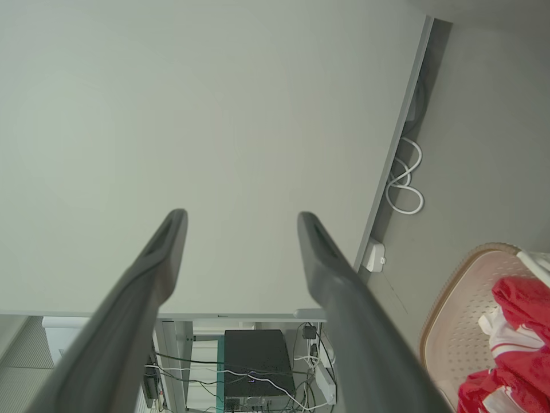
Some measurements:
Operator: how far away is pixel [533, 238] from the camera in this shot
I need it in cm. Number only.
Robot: 48.2
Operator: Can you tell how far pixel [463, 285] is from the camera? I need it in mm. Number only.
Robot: 444
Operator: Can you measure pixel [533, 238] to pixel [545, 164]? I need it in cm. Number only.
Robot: 12.0
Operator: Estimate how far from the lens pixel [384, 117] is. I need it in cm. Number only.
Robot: 70.3
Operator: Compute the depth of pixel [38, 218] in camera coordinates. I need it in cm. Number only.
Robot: 67.8
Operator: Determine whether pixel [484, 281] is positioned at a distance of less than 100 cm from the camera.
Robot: Yes
